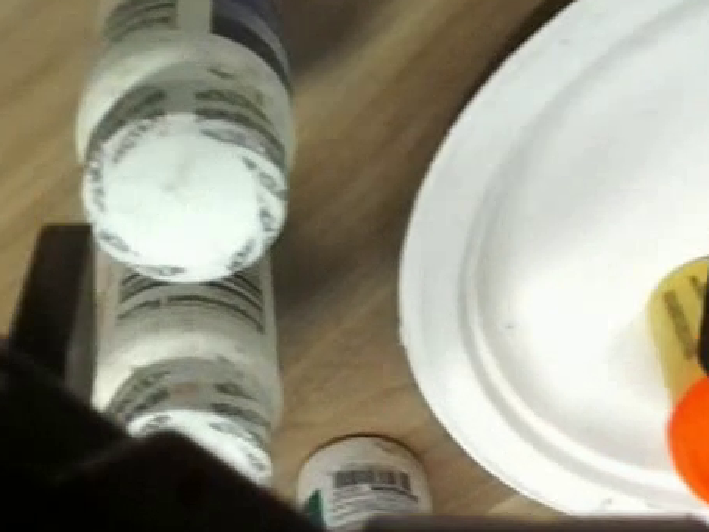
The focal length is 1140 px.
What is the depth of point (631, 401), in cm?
34.9
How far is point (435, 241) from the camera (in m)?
0.300
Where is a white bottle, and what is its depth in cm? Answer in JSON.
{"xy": [187, 111], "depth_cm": 21.0}
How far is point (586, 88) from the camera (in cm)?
29.4
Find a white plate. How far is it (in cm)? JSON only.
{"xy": [678, 119], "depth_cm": 30.0}
